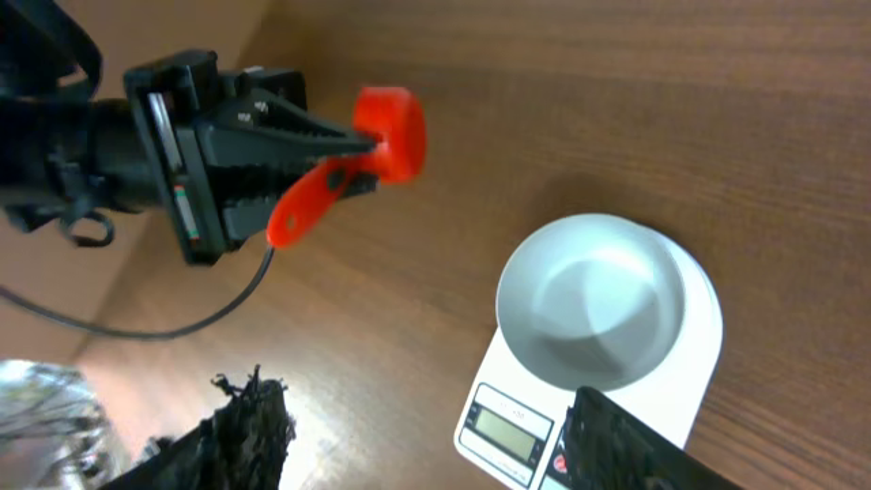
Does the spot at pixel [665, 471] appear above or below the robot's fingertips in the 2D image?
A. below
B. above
A
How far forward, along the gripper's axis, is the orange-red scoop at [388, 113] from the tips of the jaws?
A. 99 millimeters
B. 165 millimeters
B
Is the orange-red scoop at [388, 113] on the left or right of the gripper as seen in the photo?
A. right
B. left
B
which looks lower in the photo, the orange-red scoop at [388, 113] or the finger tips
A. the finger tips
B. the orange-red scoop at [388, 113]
A
